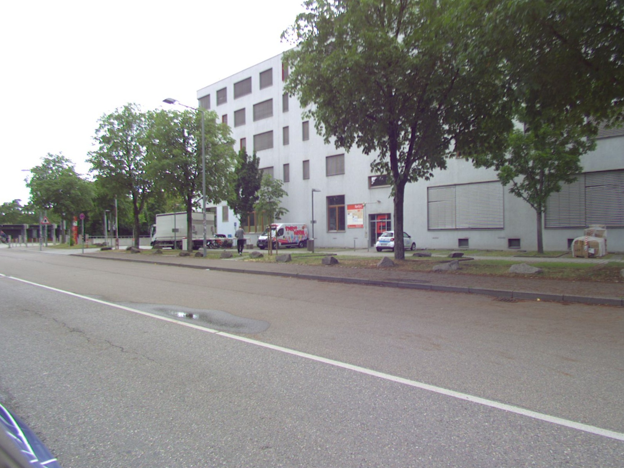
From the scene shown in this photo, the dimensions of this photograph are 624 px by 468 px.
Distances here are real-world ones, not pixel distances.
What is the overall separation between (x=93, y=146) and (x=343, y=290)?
2838 centimetres

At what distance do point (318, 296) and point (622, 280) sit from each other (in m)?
7.58

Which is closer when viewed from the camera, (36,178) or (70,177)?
(70,177)

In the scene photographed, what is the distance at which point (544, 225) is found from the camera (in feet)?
83.6

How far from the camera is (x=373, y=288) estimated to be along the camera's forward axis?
10754mm

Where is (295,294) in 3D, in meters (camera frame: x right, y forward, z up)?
(-0.40, 9.66, -1.47)

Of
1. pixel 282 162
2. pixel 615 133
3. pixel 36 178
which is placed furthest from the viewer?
pixel 36 178

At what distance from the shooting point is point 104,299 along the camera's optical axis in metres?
9.82

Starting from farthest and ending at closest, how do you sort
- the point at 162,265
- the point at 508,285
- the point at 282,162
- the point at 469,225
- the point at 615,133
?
the point at 282,162 > the point at 469,225 > the point at 615,133 > the point at 162,265 > the point at 508,285

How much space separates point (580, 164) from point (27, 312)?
28.4 meters

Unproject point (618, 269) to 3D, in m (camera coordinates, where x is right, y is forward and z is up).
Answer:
(8.67, 10.73, -0.97)

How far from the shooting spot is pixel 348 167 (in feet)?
119

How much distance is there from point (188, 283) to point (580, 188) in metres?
24.4

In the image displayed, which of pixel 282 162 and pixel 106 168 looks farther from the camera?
pixel 282 162

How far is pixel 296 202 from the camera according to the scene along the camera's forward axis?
40930 mm

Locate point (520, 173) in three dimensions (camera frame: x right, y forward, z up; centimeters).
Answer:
(1184, 2168, 333)

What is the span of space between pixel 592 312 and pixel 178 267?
1659cm

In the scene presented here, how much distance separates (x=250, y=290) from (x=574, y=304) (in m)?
7.48

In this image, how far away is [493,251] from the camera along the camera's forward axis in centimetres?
2659

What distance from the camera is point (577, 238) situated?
24.3 metres

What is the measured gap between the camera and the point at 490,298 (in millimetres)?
8611

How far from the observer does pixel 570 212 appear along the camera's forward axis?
24.5 m

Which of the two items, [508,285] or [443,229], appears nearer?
[508,285]
